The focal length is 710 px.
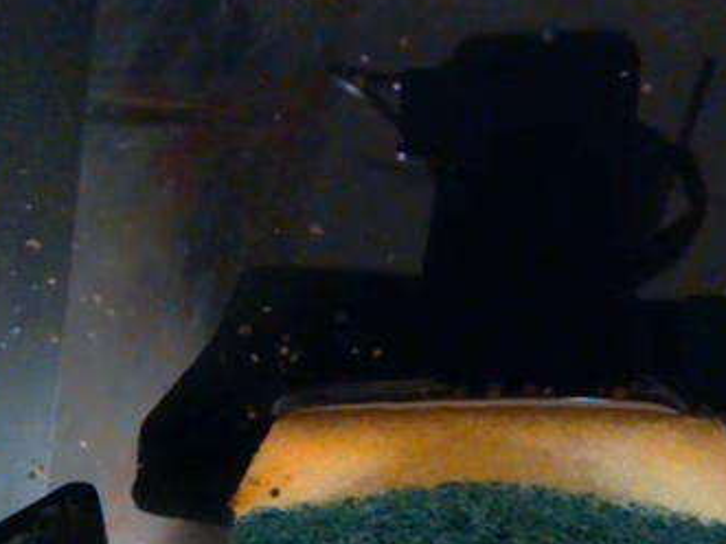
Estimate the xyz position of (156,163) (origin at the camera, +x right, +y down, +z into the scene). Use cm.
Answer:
(-2.7, -1.4, 9.6)

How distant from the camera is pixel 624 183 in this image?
3.39 inches

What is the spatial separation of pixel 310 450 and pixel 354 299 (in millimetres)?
25

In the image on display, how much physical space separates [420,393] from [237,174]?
0.125 ft

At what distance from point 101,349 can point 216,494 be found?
0.027m

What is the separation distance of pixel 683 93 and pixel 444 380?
47 millimetres

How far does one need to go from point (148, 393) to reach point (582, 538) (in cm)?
6.4

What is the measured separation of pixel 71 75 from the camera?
0.096 meters

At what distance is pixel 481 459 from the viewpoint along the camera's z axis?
7.2cm

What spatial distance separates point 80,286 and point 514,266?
0.197 ft

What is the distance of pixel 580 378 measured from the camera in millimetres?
93

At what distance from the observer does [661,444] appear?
0.241ft

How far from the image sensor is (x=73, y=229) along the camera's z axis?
10.0cm

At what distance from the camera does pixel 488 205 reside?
90 millimetres

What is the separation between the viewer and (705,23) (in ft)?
0.266

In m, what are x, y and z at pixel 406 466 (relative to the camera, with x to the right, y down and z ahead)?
(0.005, 0.020, 0.072)

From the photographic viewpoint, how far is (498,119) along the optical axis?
8.7 cm

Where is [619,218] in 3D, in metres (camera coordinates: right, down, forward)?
(0.032, -0.007, 0.087)
